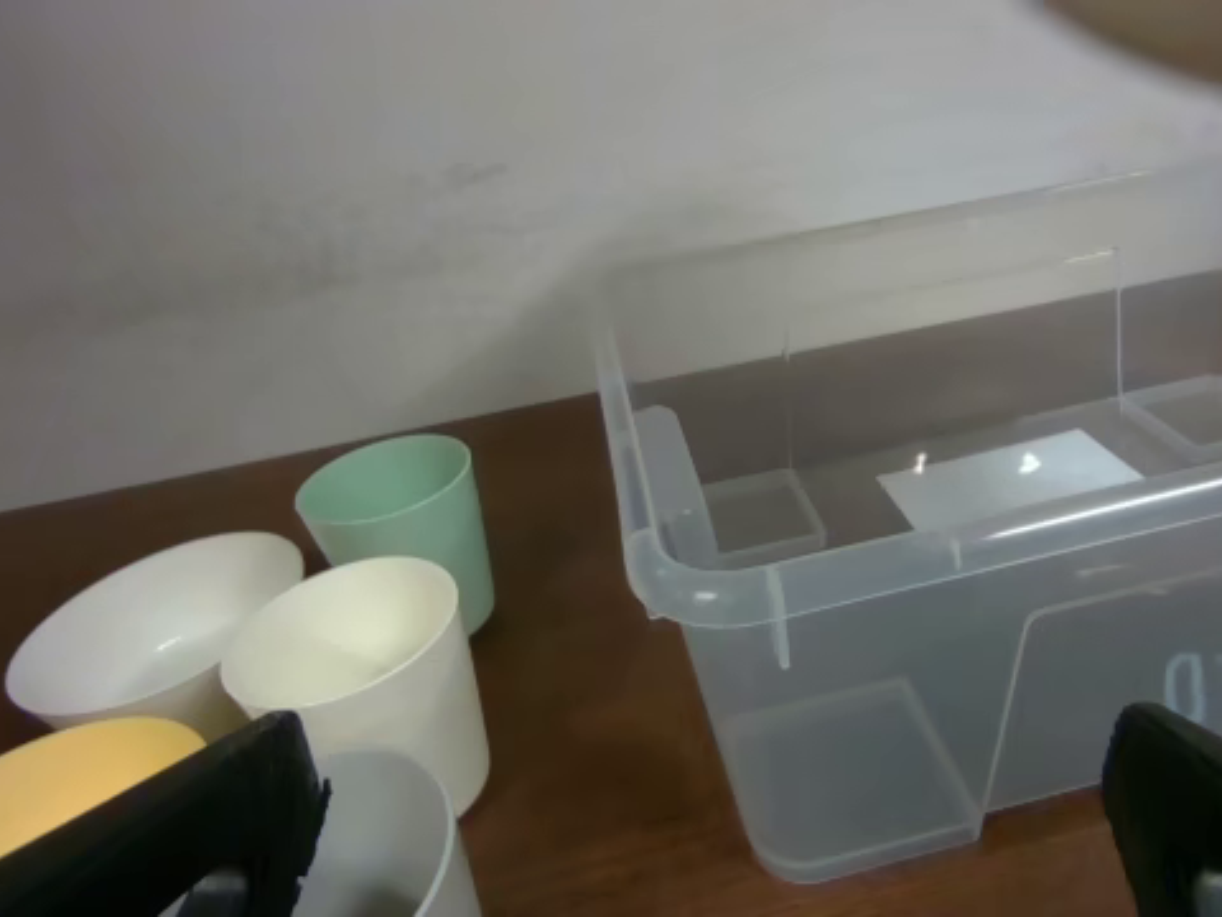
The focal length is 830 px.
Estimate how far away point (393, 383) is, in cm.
61.2
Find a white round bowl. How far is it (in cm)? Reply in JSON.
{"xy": [120, 653], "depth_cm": 39.7}
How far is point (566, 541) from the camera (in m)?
0.465
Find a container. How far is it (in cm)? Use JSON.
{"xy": [347, 653], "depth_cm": 31.4}
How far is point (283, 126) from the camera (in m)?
0.524
